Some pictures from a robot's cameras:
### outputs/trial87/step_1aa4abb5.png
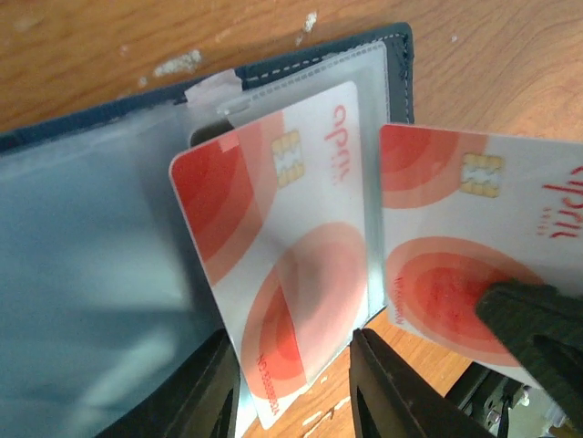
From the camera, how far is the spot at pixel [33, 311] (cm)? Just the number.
6

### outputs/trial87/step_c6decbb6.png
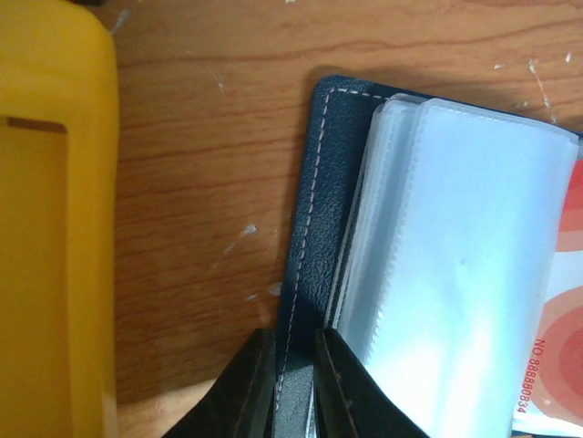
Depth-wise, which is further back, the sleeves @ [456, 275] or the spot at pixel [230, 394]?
sleeves @ [456, 275]

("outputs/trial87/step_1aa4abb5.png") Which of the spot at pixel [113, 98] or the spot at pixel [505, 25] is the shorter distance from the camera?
spot at pixel [113, 98]

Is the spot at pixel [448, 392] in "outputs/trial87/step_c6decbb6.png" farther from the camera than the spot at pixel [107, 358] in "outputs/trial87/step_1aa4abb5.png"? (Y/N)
Y

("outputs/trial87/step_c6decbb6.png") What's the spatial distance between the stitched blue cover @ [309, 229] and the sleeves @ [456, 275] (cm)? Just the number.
4

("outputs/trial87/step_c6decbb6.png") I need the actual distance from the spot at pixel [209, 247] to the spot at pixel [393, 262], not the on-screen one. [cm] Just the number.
5

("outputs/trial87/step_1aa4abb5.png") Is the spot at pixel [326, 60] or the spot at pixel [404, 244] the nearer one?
spot at pixel [326, 60]

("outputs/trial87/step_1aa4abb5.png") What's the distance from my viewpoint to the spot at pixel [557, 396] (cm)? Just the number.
10

